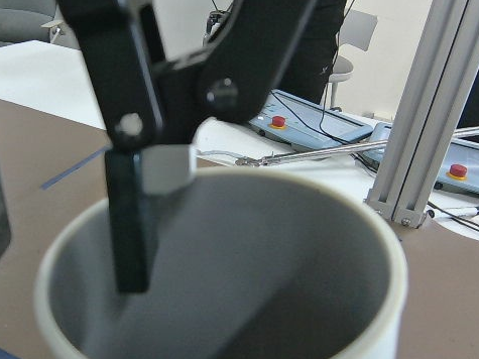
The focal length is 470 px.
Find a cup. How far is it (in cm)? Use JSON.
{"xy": [277, 292], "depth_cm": 15.3}
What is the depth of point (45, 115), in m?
0.783
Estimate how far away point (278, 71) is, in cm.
12.4
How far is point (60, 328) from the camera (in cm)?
10.6
